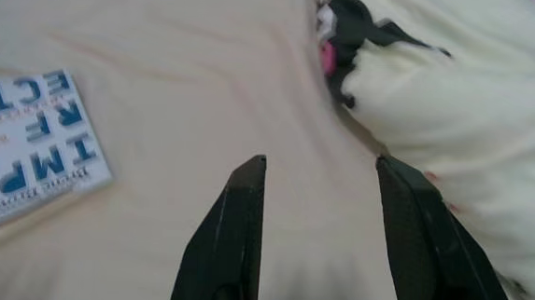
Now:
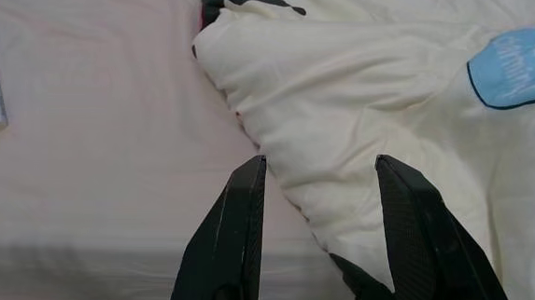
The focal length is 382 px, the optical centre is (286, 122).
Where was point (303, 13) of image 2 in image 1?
[449, 55]
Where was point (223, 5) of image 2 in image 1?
[360, 46]
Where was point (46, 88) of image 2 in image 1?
[154, 140]
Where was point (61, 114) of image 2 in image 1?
[179, 170]
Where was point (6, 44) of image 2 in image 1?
[93, 88]
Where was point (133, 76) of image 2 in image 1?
[255, 125]
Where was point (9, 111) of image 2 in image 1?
[115, 165]
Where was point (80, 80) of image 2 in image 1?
[192, 130]
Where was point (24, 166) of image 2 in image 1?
[151, 234]
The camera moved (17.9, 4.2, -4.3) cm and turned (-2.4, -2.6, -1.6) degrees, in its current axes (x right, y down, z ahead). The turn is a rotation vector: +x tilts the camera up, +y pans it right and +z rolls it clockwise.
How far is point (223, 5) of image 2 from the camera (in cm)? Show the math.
Same point in image 1: (360, 46)
Lens distortion: small
With the camera's turn undone = (360, 46) rotated by (2.4, 2.6, 1.6) degrees = (381, 31)
Disparity in x = 381 − 223 = 158 px
Pixels from centre = 381 − 286 = 95 px
Depth = (focal length × move right − pixels from centre × move ahead) / disparity = (382 × 17.9 − 95 × (-4.3)) / 158 = (6837.8 − (-408.5)) / 158 = 7246.3 / 158 = 45.9 cm
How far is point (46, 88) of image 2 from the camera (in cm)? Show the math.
Same point in image 1: (154, 140)
Lens distortion: small
With the camera's turn undone = (154, 140) rotated by (2.4, 2.6, 1.6) degrees = (173, 120)
Disparity in x = 173 − 46 = 127 px
Pixels from centre = 173 − 286 = -113 px
Depth = (focal length × move right − pixels from centre × move ahead) / disparity = (382 × 17.9 − (-113) × (-4.3)) / 127 = (6837.8 − 485.9) / 127 = 6351.9 / 127 = 50.0 cm
